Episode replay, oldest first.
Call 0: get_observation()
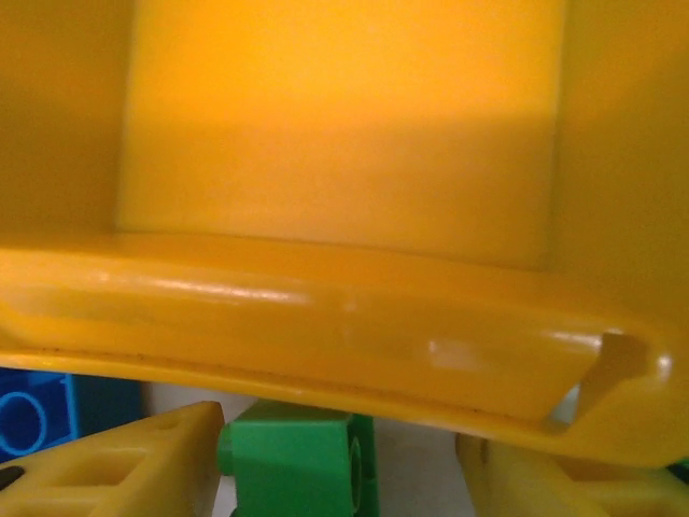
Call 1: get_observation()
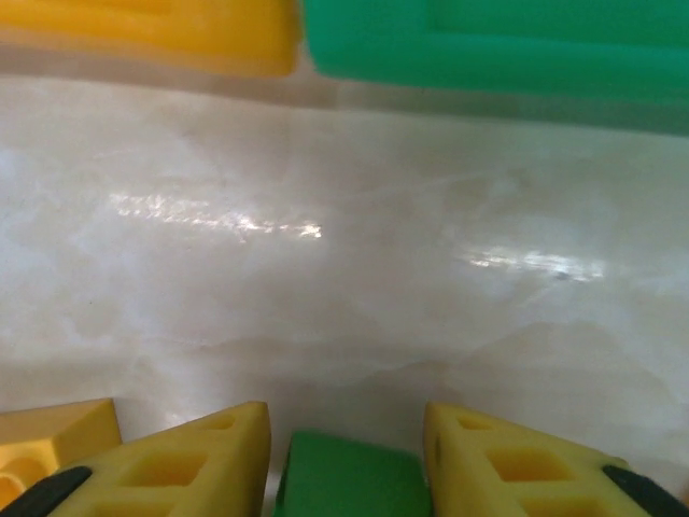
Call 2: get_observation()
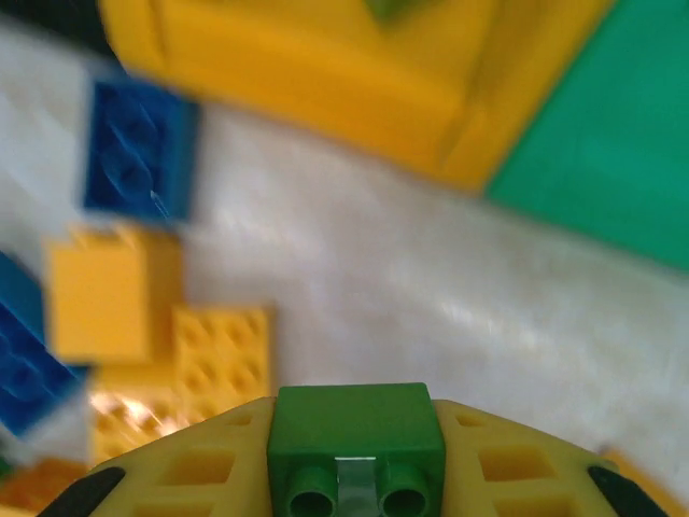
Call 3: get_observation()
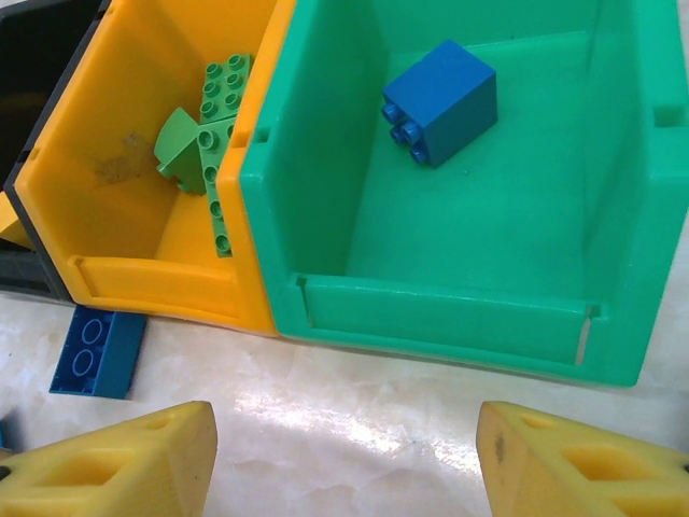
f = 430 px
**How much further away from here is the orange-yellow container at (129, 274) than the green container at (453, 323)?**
2.1 inches

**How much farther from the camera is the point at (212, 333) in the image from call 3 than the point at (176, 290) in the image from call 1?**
4.7 inches

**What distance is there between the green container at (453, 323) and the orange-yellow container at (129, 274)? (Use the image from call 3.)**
5.7 inches

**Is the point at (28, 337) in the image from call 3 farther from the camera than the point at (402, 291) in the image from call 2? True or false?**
true

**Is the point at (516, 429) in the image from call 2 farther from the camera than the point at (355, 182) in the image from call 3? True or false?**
false

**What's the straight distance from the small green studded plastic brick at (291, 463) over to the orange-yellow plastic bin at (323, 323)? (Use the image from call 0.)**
1.2 inches

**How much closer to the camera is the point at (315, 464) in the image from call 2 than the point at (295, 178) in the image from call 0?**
0.9 inches

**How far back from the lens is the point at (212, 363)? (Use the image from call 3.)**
8.3 inches

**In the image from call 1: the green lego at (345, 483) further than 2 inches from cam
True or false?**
true

